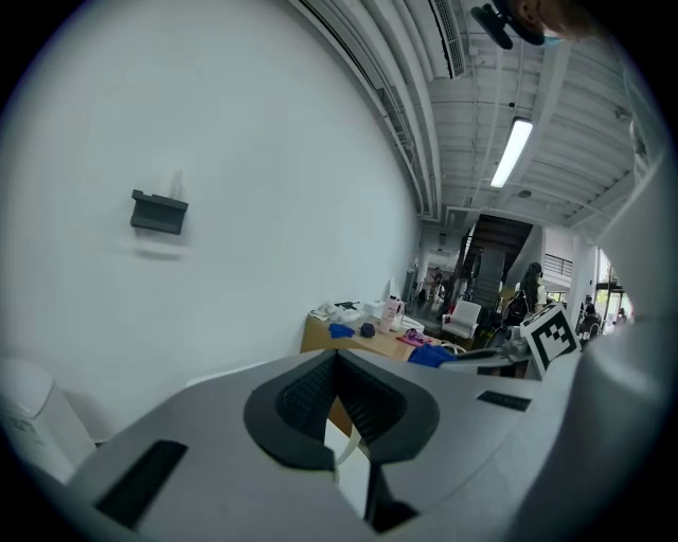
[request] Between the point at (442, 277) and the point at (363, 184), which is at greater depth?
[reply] point at (442, 277)
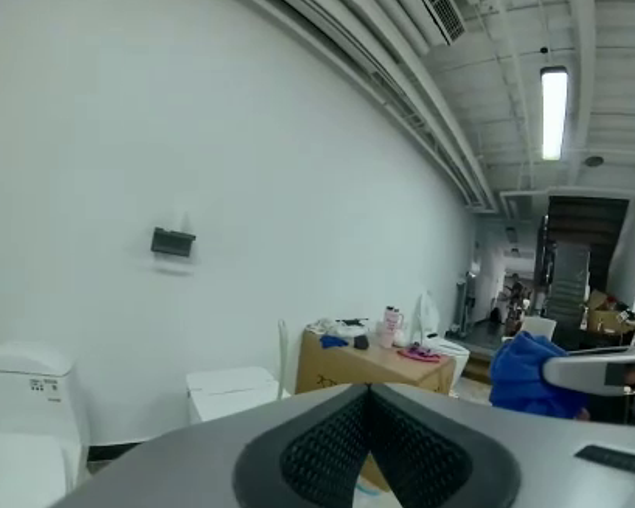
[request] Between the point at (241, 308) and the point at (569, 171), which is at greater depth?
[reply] point at (569, 171)
